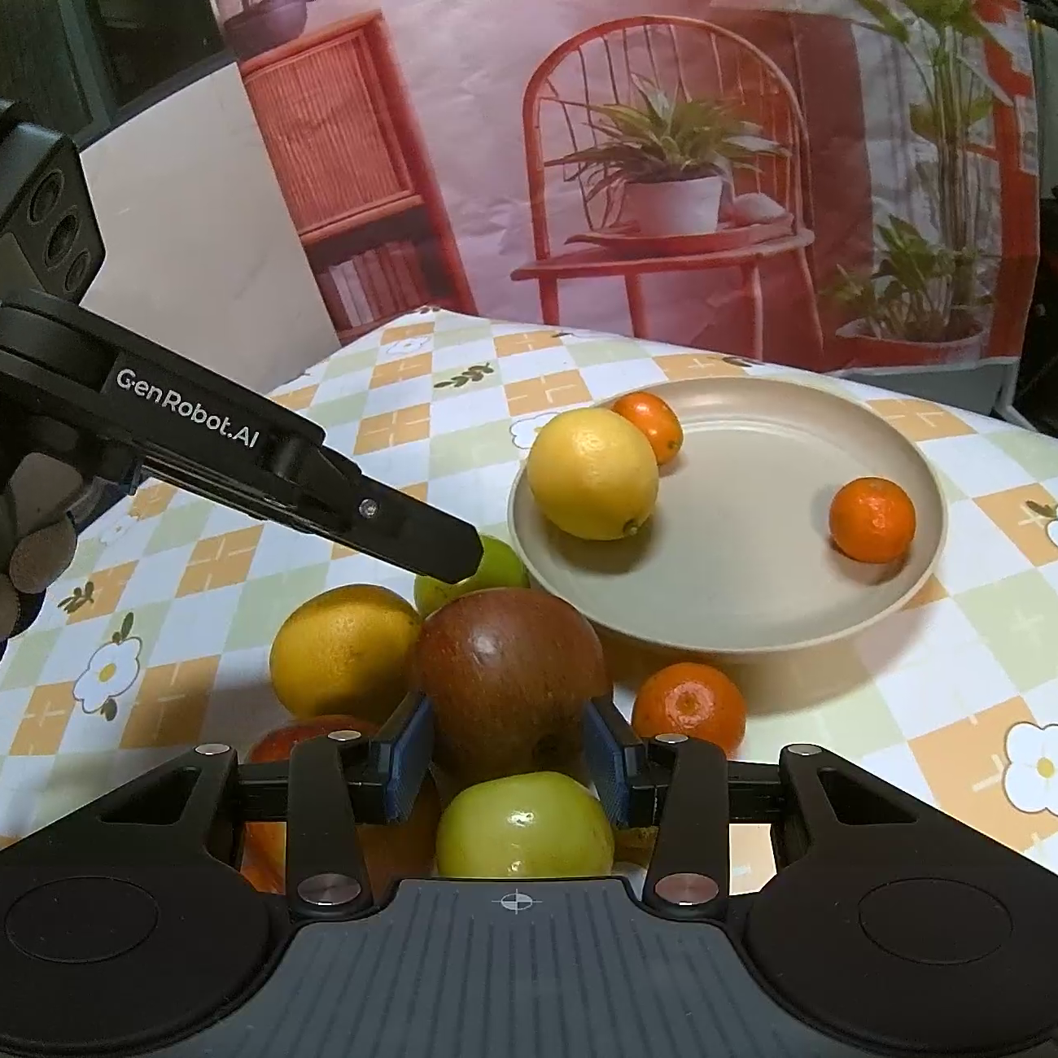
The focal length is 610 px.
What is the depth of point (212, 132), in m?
0.815
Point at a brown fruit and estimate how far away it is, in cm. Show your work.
Location: (507, 662)
Edges: (504, 587), (518, 773)
Span in the image = √((518 - 504)² + (773 - 587)²) = 187 px
Physical span ≈ 4.6 cm
Distance = focal length × physical span / span in the image = 610 × 4.6 / 187 = 15.0 cm
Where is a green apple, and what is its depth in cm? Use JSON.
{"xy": [539, 824], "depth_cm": 13.2}
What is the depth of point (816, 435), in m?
0.281
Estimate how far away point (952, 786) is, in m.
0.149
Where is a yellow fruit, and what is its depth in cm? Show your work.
Location: (593, 472)
Edges: (526, 474), (657, 474)
Span in the image = 657 - 526 = 131 px
Physical span ≈ 5.6 cm
Distance = focal length × physical span / span in the image = 610 × 5.6 / 131 = 26.1 cm
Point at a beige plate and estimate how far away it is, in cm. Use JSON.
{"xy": [733, 567], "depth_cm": 24.2}
